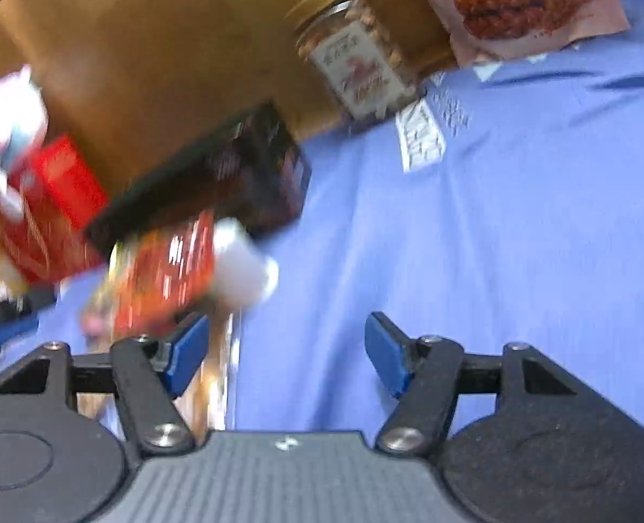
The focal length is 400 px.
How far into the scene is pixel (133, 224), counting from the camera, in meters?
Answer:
Estimated at 0.340 meters.
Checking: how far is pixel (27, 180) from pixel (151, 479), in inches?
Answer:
Looks like 22.9 inches.
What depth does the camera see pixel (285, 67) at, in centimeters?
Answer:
Approximately 48.2 centimeters.
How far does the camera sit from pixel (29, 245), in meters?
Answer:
I'd say 0.516 meters.
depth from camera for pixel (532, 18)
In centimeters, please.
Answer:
Its depth is about 29.5 centimeters.
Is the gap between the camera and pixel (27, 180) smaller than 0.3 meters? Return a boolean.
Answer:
false
